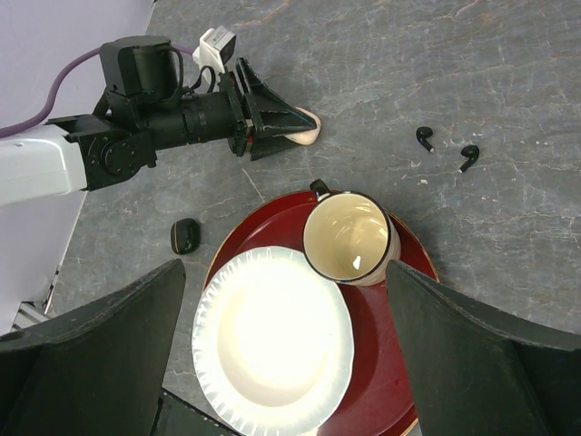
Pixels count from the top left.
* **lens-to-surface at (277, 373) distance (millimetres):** 411
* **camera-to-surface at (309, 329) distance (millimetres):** 406
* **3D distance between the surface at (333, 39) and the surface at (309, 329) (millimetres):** 402
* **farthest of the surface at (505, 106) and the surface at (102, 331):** surface at (505, 106)
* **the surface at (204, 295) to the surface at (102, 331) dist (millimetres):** 376
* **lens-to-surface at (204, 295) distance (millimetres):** 447
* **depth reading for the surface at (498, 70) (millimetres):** 399
